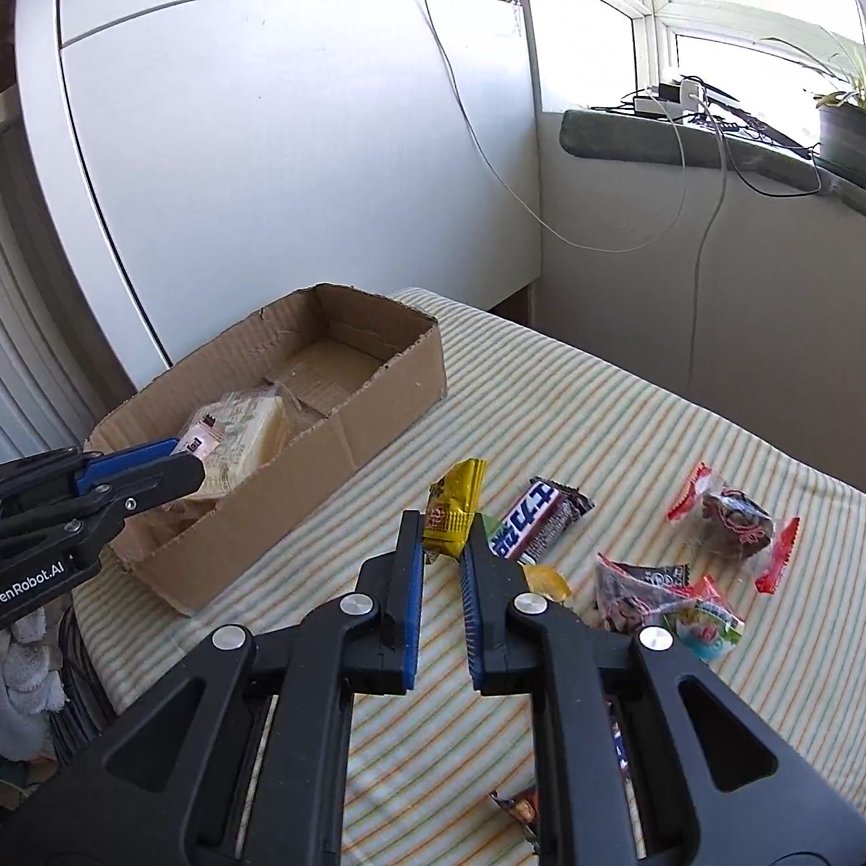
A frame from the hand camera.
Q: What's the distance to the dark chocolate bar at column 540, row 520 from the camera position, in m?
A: 0.205 m
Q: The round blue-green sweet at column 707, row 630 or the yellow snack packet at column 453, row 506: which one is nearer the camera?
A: the yellow snack packet
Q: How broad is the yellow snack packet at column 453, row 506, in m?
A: 0.014 m
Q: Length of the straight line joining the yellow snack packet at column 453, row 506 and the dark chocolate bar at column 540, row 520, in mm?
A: 109 mm
